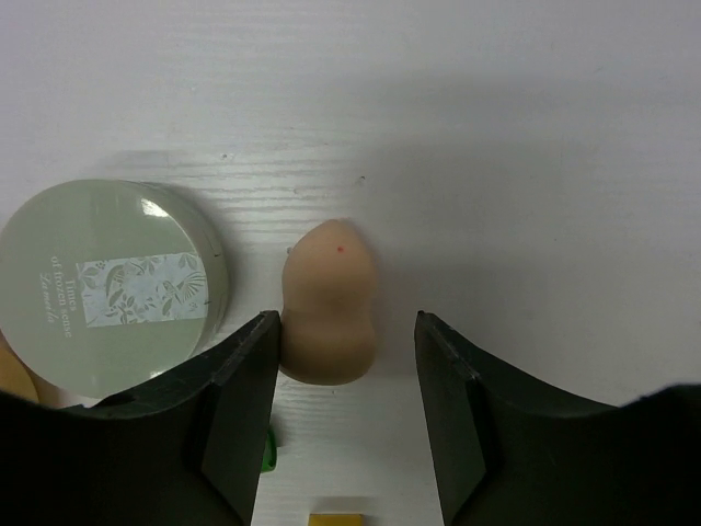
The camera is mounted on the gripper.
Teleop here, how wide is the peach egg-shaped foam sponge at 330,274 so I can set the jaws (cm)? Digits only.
3.1

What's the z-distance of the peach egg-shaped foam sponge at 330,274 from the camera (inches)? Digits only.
5.8

